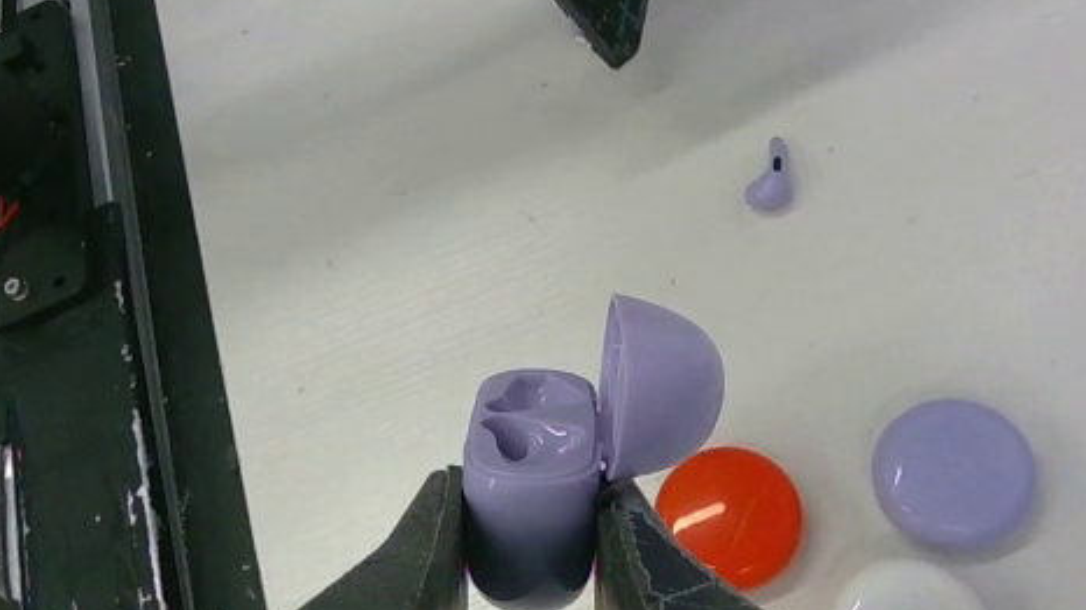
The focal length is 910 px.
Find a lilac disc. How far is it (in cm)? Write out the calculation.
Pixel: (954, 464)
Endpoints: (872, 474), (1035, 474)
Apparent size = 1035 - 872 = 163 px
True size ≈ 4.9 cm
Depth = focal length * true size / apparent size = 910 * 4.9 / 163 = 27.4 cm
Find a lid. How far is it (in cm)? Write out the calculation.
Pixel: (658, 369)
Endpoints: (661, 308), (661, 469)
Apparent size = 469 - 308 = 161 px
True size ≈ 2.4 cm
Depth = focal length * true size / apparent size = 910 * 2.4 / 161 = 13.6 cm
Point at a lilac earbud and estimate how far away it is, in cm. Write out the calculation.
Pixel: (772, 194)
Endpoints: (762, 210), (789, 156)
Apparent size = sqrt((789 - 762)^2 + (210 - 156)^2) = 60 px
True size ≈ 2.4 cm
Depth = focal length * true size / apparent size = 910 * 2.4 / 60 = 36.4 cm
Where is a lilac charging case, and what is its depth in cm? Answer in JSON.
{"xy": [544, 438], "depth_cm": 13.5}
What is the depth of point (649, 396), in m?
0.127
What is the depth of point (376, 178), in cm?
40.7
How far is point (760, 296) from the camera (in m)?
0.341
